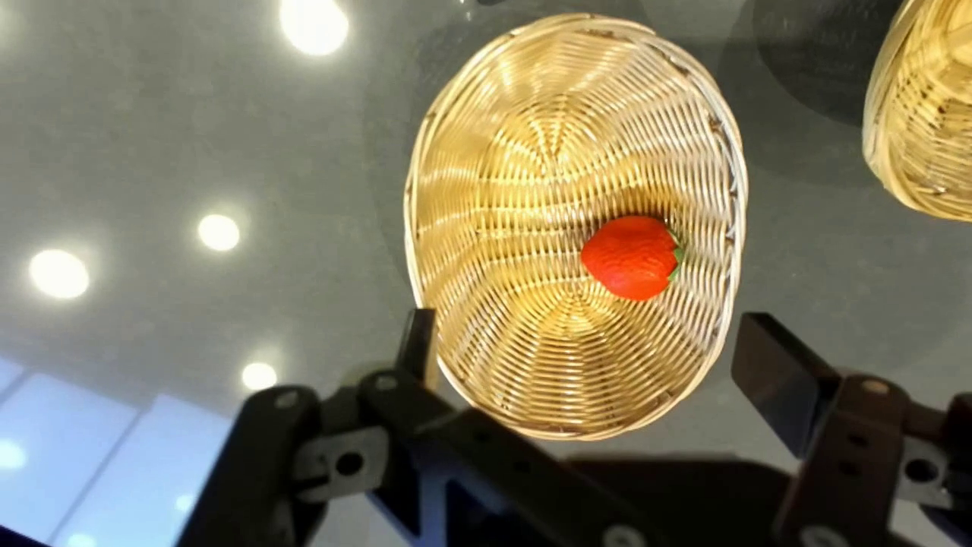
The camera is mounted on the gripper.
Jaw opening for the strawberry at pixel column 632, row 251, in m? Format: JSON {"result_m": 0.045}
